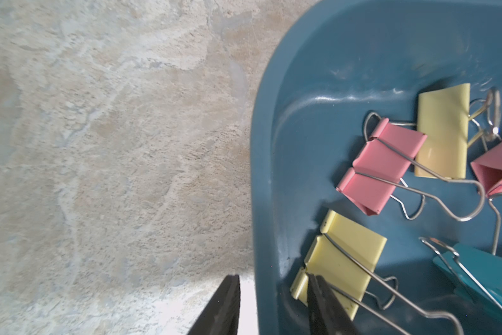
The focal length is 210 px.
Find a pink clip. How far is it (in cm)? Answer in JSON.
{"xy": [377, 162], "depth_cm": 12.3}
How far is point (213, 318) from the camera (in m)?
0.068
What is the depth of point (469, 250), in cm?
13.9
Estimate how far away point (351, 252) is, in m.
0.111
